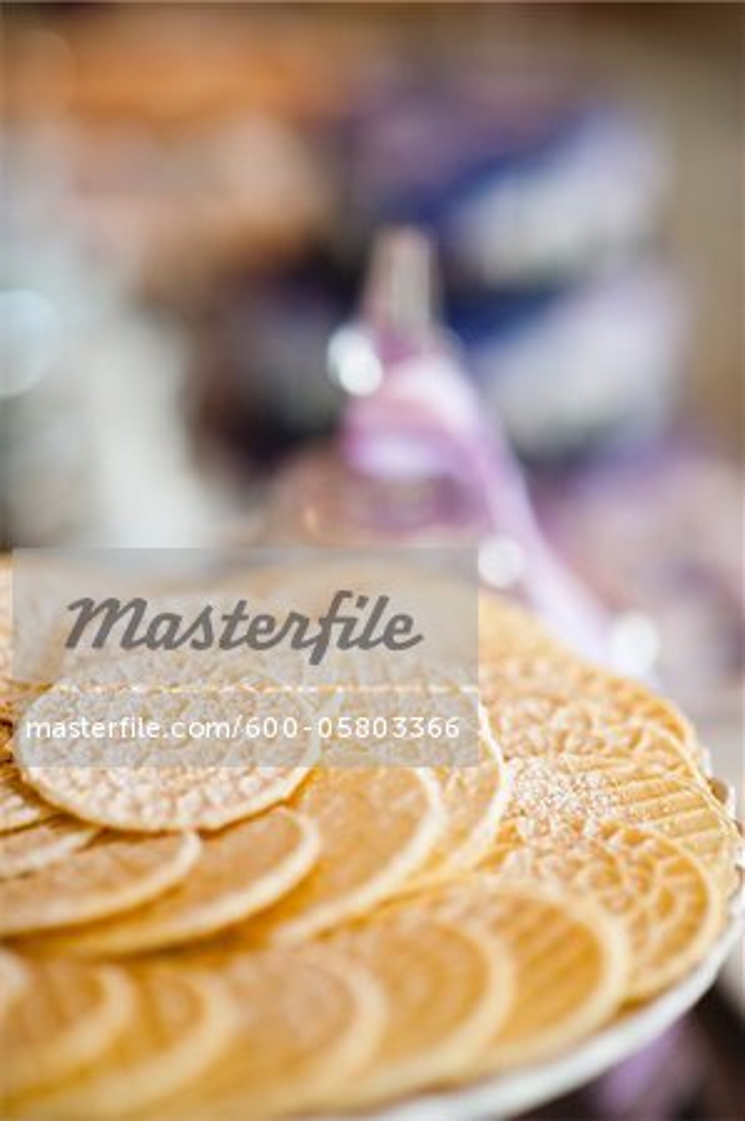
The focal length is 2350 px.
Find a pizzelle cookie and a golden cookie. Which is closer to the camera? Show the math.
Pizzelle cookie: pixel (165, 743), depth ≈ 94.9 cm
Golden cookie: pixel (210, 890), depth ≈ 85.5 cm
Comparison: 85.5 < 94.9
Answer: golden cookie
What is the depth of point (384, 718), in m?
0.98
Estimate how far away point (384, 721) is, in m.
0.98
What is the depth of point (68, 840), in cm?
89.1
